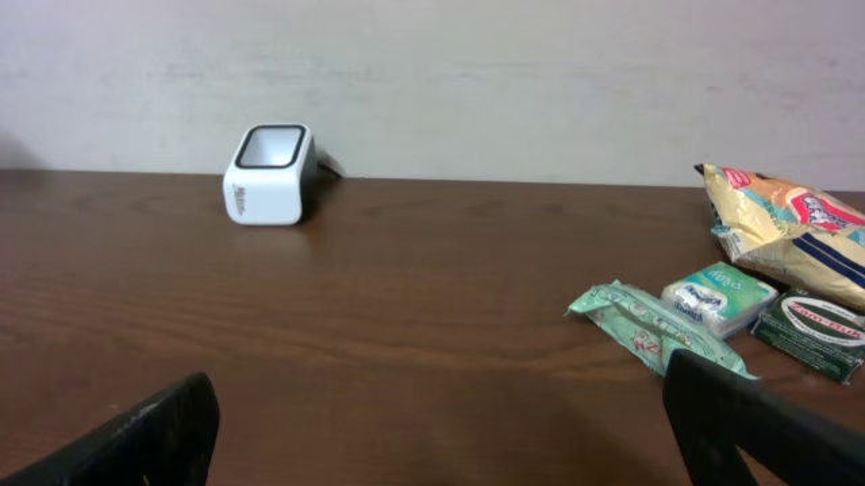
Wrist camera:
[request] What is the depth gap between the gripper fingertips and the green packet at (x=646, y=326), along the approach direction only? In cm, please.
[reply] 17.9 cm
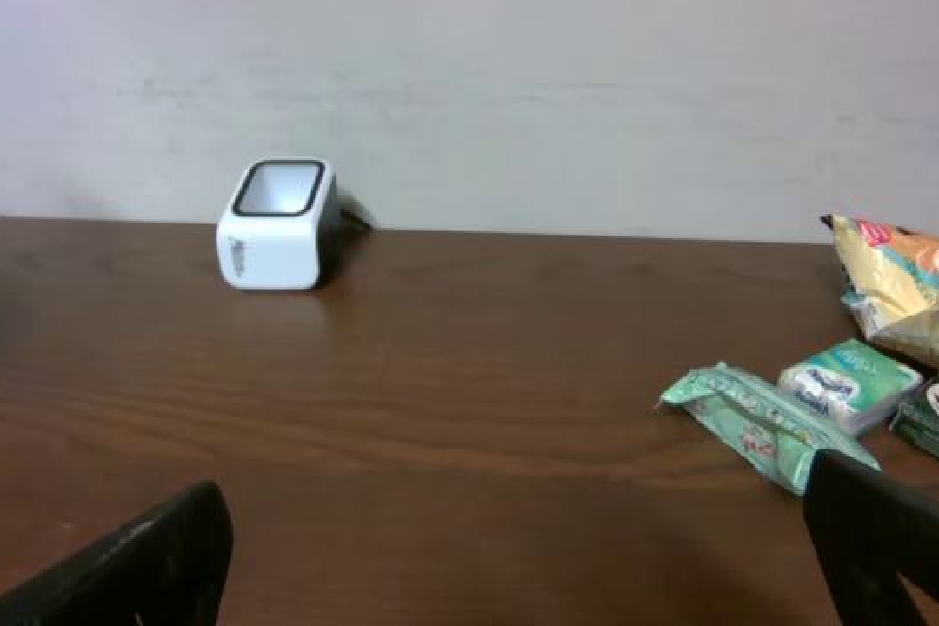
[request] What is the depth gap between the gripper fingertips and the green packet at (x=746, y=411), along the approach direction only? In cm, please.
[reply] 18.8 cm
